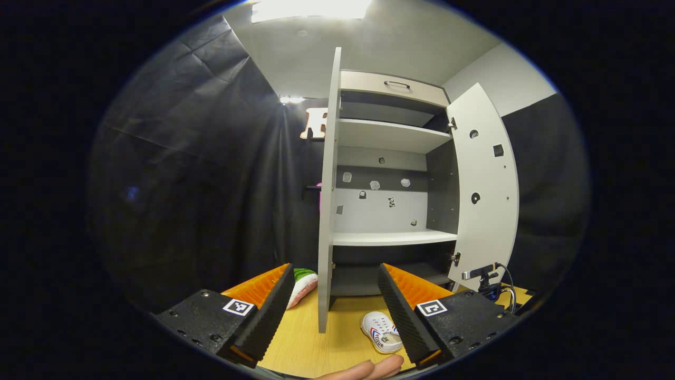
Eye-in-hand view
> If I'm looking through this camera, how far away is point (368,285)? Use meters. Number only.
0.466
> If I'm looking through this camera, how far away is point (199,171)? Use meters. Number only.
0.407
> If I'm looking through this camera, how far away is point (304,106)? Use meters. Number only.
1.098
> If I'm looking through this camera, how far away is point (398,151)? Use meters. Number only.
0.744
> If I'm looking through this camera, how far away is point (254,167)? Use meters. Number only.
0.858
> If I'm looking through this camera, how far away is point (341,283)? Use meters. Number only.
0.482
